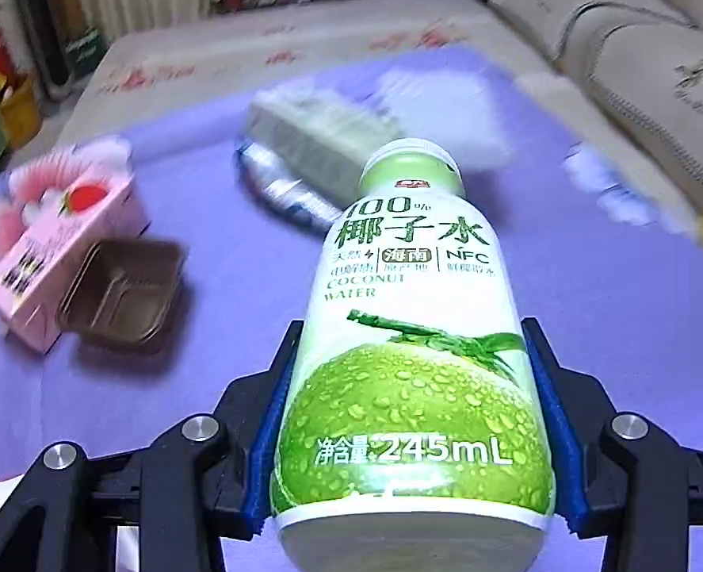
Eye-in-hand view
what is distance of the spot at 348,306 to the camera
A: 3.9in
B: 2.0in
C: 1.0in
A
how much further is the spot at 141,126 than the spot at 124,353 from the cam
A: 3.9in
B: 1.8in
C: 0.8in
A
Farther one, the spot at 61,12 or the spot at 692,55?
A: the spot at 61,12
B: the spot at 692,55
A
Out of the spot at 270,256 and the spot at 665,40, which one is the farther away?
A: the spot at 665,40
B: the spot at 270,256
A
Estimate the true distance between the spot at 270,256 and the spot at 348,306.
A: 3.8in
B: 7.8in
B
